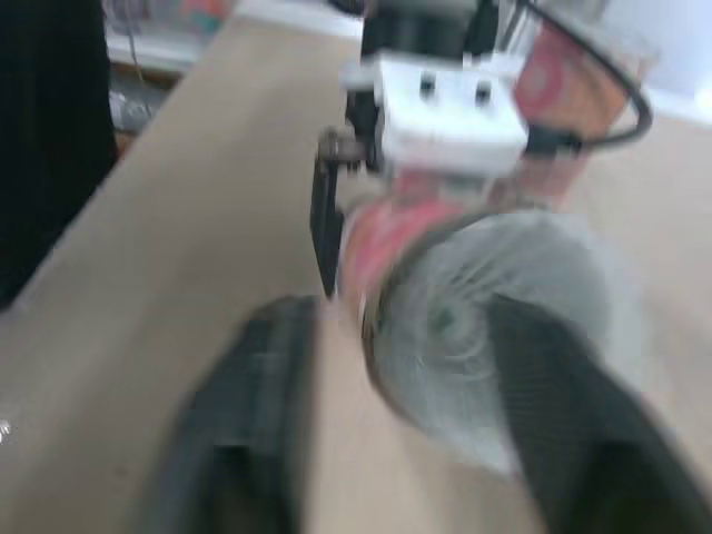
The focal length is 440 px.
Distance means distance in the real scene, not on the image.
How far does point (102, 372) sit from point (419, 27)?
21.1 centimetres

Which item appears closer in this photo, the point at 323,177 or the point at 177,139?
the point at 323,177

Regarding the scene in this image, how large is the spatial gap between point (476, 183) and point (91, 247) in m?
0.206

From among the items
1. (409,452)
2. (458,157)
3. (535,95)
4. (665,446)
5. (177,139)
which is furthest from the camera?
(177,139)

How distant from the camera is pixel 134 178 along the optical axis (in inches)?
11.45

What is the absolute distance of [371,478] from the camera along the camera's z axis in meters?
0.183

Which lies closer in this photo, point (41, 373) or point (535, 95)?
point (41, 373)

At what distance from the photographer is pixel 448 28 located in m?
0.204

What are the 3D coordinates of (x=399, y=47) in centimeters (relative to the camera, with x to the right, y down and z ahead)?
(2.0, -10.5, 20.6)

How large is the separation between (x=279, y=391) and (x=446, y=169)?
0.116m

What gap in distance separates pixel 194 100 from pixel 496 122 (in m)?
0.311

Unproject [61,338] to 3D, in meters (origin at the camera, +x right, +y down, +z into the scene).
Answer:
(-0.135, 0.032, 0.197)

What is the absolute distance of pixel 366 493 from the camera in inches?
7.03

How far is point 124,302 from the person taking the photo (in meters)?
0.217

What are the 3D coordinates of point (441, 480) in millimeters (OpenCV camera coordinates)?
(36, 92, 189)

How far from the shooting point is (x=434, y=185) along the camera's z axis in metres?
0.163

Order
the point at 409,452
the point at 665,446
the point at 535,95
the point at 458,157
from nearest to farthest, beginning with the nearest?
the point at 665,446 < the point at 458,157 < the point at 409,452 < the point at 535,95

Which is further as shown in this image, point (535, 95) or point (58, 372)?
point (535, 95)

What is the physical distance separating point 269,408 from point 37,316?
199 mm

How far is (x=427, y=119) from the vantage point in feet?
0.487

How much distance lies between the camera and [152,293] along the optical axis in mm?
224

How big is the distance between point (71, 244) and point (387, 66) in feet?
0.634

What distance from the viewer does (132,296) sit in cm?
22.0
